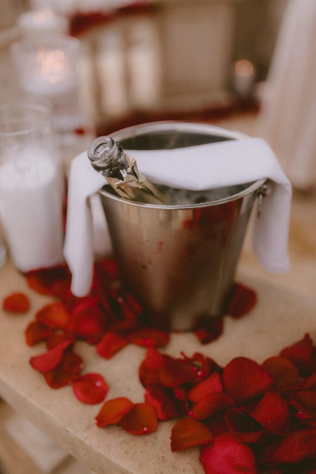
**Would you say the glass candle holder at (51, 77) is wider than 15 centimetres? Yes or no?**
no

**quick check: the glass candle holder at (51, 77) or the white cloth napkin closer to cam?**
the white cloth napkin

**From the camera, how far is the stainless steel ice bucket at (178, 235)? (Unit: centimetres)**
approximately 61.2 centimetres

